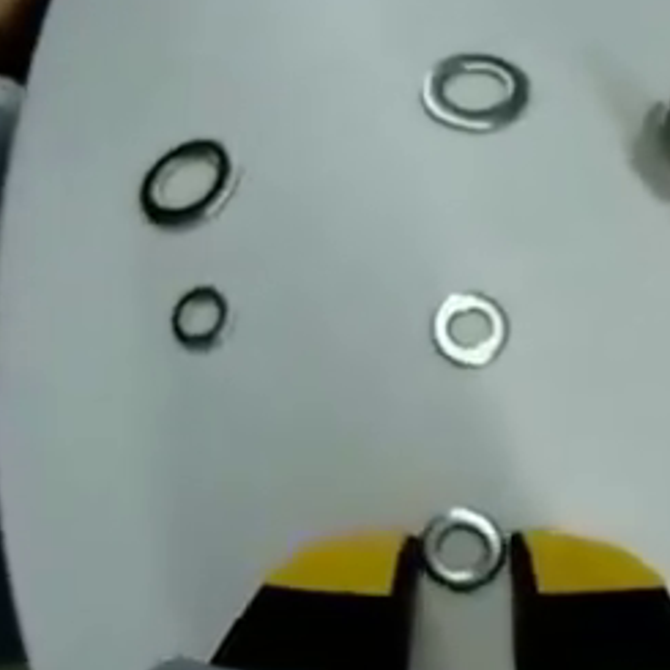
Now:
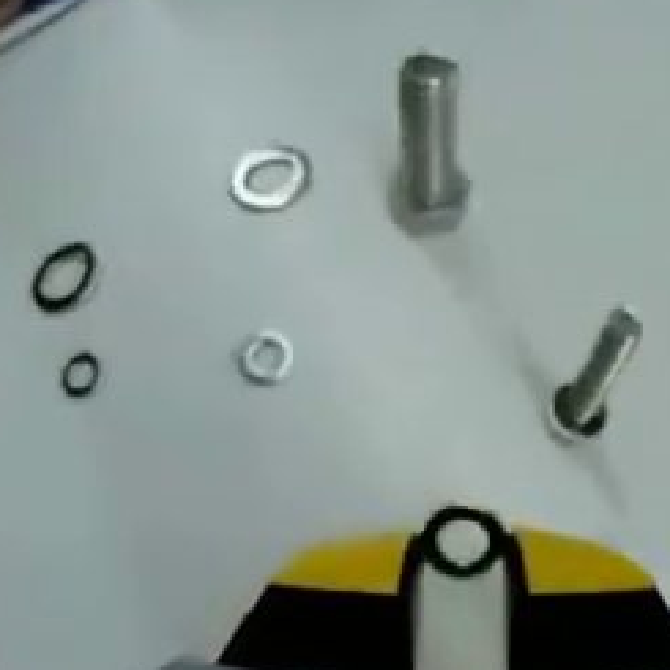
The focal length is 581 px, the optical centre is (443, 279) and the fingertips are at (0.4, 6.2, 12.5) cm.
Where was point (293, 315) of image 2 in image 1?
[508, 275]
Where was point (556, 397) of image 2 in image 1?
out of view
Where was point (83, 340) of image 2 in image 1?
[208, 266]
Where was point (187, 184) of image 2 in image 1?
[361, 83]
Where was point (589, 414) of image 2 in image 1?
out of view
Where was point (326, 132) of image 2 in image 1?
[545, 48]
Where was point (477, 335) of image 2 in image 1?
out of view
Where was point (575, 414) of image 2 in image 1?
out of view
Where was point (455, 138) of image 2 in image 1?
out of view
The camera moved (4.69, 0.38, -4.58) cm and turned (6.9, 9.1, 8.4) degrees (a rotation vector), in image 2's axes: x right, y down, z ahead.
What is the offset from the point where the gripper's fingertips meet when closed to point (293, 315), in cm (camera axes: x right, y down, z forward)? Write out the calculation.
Match in image 1: (508, 275)
Lens distortion: small
With the camera's turn undone = (508, 275) rotated by (-6.9, -9.1, -8.4) degrees = (420, 342)
Parallax in x = 420 - 293 = 127 px
Pixels from centre = 420 - 443 = -23 px
Depth = (focal length * move right - pixels from centre * move ahead) / parallax = (581 * 4.69 - (-23) * (-4.58)) / 127 = (2724.89 - 105.34) / 127 = 2619.55 / 127 = 20.6 cm
Right of the camera = (x - centre x) * depth / focal length = (293 - 443) * 20.6 / 581 = -5.3 cm
Down from the camera = (y - centre y) * depth / focal length = (315 - 279) * 20.6 / 581 = 1.3 cm
Offset = (right, down, depth) - fingertips = (-5.3, 1.3, 20.6) - (0.4, 6.2, 12.5) = (-5.7, -4.9, 8.1) cm
Between the fingers? no
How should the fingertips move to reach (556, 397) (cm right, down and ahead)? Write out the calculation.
Match in image 1: out of view, so can't triangulate
Estimated depth ~ 18.0 cm
Right of the camera ~ 3.6 cm
Down from the camera ~ 3.8 cm
Offset = (right, down, depth) - fingertips = (3.6, 3.8, 18.0) - (0.4, 6.2, 12.5) = (3.2, -2.4, 5.5) cm
Between the fingers? no
